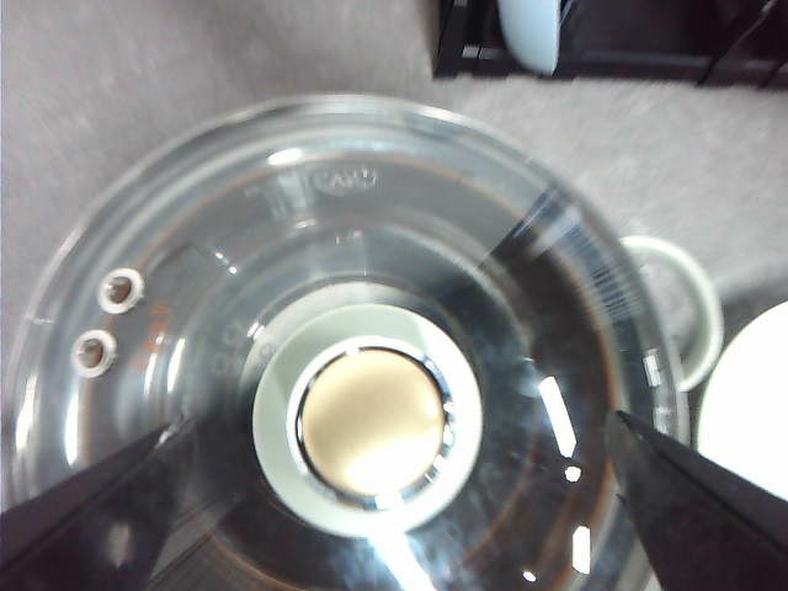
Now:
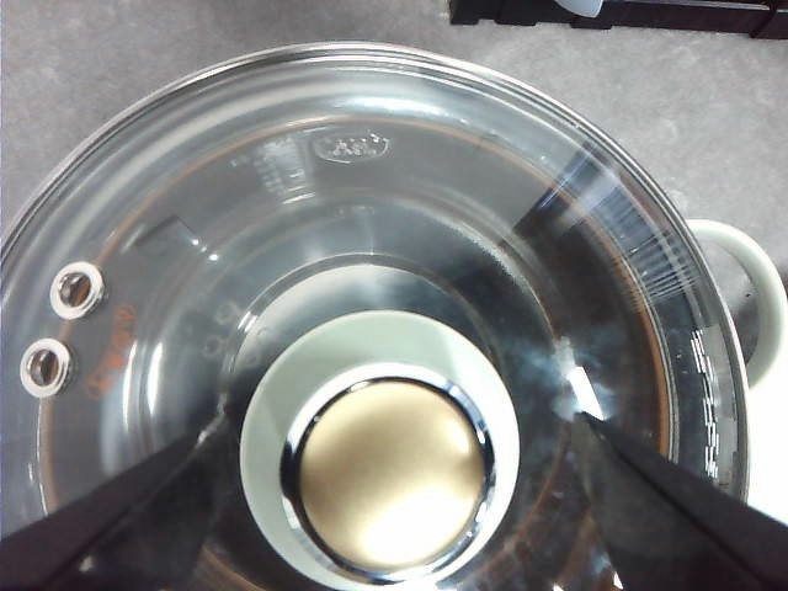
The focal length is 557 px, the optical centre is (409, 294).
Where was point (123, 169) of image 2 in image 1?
[160, 197]
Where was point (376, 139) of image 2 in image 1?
[365, 175]
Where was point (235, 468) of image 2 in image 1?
[249, 435]
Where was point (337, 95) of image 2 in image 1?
[331, 139]
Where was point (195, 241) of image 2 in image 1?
[217, 255]
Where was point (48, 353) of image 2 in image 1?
[96, 342]
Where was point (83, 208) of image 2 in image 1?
[127, 228]
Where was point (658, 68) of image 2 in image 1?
[616, 114]
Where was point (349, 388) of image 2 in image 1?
[343, 353]
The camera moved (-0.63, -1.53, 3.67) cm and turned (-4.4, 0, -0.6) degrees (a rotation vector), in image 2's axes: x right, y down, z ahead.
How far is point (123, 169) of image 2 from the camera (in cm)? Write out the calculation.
In image 1: (160, 197)
Lens distortion: small
Corrected for the turn = (160, 197) rotated by (4.4, 0, 0.6) degrees = (157, 150)
Parallax in x = 157 - 123 = 34 px
Pixels from centre = 157 - 409 = -252 px
Depth = (focal length × move right - pixels from centre × move ahead) / parallax = (557 × (-0.63) - (-252) × 3.67) / 34 = (-350.91 - (-924.84)) / 34 = 573.93 / 34 = 16.9 cm
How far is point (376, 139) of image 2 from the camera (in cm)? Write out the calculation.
In image 1: (365, 175)
Lens distortion: small
Corrected for the turn = (365, 175) rotated by (4.4, 0, 0.6) degrees = (366, 129)
Parallax in x = 366 - 376 = -10 px
Pixels from centre = 366 - 409 = -43 px
Depth = (focal length × move right - pixels from centre × move ahead) / parallax = (557 × (-0.63) - (-43) × 3.67) / (-10) = (-350.91 - (-157.81)) / (-10) = -193.1 / (-10) = 19.3 cm
